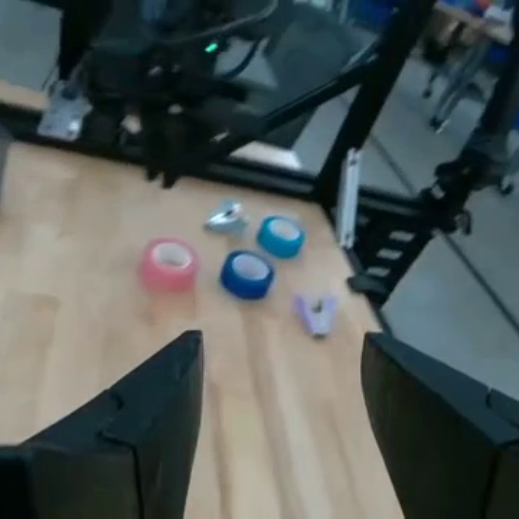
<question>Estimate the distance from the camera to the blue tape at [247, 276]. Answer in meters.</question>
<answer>0.528</answer>
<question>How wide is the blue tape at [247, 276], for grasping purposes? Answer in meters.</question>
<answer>0.059</answer>
